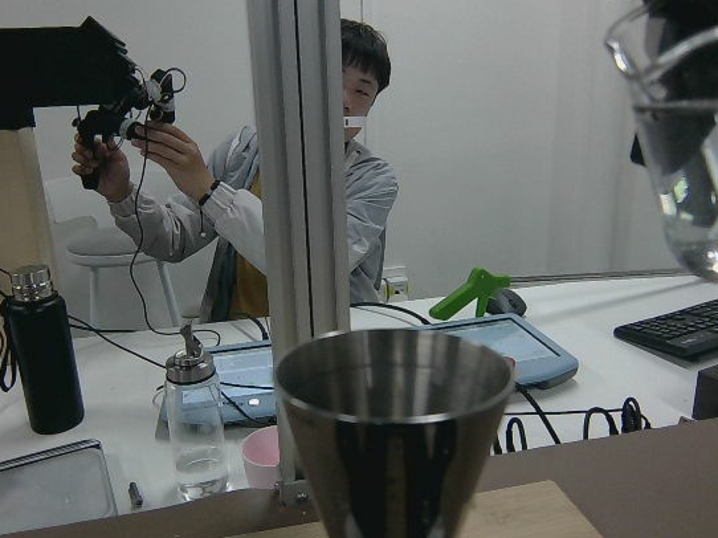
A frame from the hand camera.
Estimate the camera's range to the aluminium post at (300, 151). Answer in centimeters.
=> 44.2 cm
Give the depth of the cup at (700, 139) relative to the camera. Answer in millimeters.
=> 152 mm
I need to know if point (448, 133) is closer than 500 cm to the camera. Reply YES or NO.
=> YES
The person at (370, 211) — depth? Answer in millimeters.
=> 1308 mm
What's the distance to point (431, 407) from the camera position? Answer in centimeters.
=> 15.5 cm
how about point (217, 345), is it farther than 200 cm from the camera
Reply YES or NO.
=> NO
